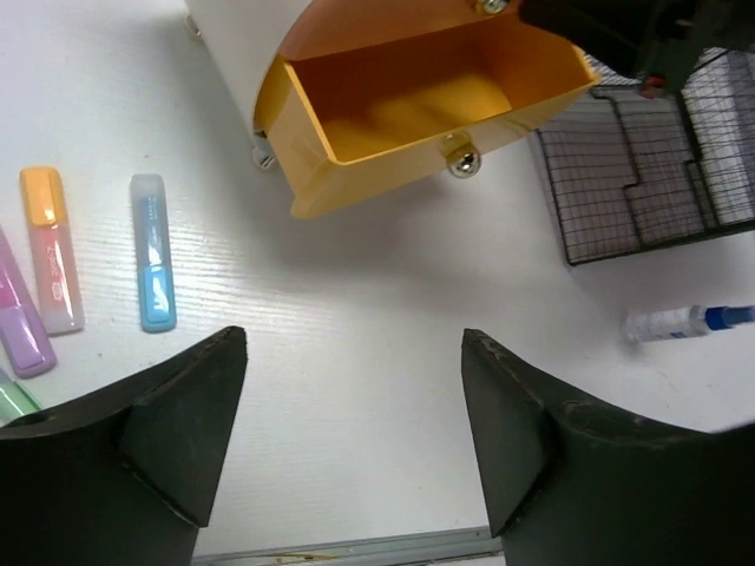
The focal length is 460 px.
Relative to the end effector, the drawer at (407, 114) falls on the right.
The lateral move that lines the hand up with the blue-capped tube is 32.0 centimeters to the right.
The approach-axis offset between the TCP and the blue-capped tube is 18.3 centimeters.
